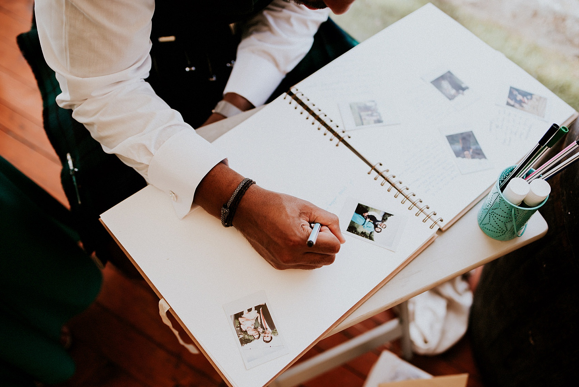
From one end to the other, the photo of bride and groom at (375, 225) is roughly 7.9cm.
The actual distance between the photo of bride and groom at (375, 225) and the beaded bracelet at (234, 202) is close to 18.6cm.
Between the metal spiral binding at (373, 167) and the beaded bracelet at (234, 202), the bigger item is the metal spiral binding.
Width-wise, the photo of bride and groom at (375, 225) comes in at 4.5cm.
